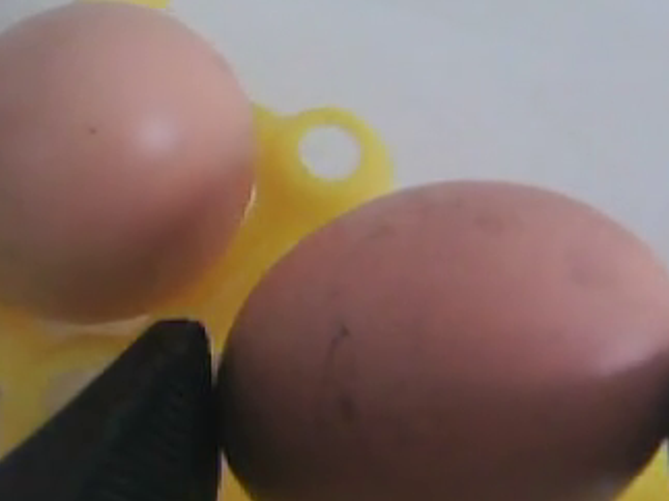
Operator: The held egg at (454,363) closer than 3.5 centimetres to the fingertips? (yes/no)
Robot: yes
